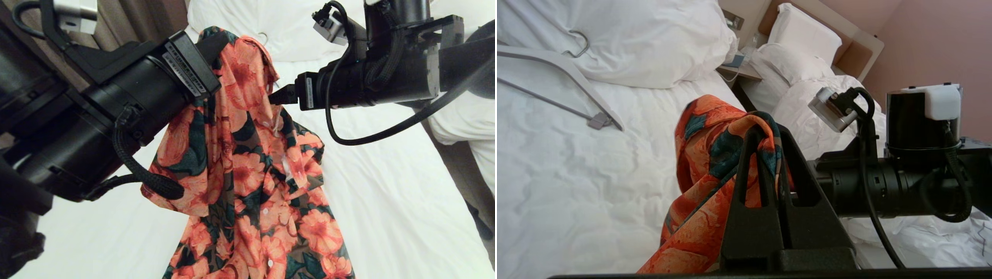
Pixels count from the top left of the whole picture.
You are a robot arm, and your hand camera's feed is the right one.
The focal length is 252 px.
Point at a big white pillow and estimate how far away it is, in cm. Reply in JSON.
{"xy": [652, 43], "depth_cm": 80.1}
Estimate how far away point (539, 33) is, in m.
0.661
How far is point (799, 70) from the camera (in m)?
1.431
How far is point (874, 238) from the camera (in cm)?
104.9
